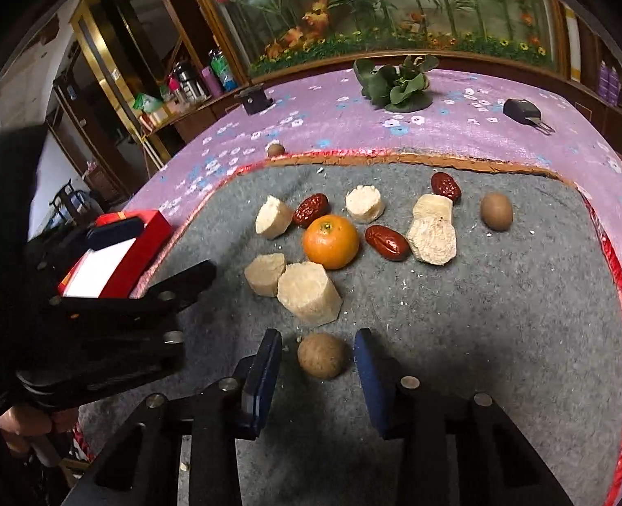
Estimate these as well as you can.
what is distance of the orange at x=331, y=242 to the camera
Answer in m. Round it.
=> 0.14 metres
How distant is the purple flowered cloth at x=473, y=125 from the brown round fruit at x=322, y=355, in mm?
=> 312 millimetres
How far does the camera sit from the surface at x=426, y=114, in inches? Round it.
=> 11 inches
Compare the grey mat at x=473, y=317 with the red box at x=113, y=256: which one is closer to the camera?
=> The grey mat
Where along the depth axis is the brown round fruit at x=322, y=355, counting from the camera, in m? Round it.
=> 0.11 metres
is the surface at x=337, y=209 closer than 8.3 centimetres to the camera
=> No
